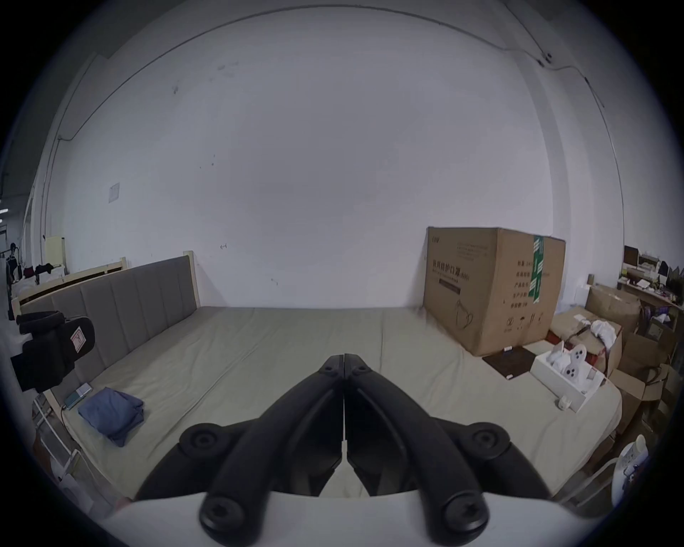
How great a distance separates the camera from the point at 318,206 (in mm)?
1097

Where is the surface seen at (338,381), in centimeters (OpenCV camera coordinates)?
(-0.2, 4.7, 8.1)

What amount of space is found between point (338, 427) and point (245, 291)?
1.26 meters

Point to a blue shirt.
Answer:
(110, 410)

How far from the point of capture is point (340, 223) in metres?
1.12

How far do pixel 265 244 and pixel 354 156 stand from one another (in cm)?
72.9

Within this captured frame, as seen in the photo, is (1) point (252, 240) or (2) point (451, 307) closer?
(2) point (451, 307)

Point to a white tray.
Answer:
[567,373]

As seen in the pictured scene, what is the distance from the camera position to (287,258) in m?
1.15

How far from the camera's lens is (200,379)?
0.50 metres

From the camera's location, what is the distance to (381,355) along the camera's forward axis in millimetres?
709

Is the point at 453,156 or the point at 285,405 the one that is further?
the point at 453,156

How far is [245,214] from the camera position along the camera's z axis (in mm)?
1089

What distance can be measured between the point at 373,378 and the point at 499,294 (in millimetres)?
764

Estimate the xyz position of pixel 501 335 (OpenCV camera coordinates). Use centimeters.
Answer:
(64.1, 24.9, 62.7)

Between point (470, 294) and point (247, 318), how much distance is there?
110.0 cm

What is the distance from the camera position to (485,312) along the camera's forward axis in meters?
0.62

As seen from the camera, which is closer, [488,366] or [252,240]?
[488,366]

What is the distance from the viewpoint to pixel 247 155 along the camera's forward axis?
1.01m

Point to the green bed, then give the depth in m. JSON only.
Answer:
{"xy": [295, 351], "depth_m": 0.738}
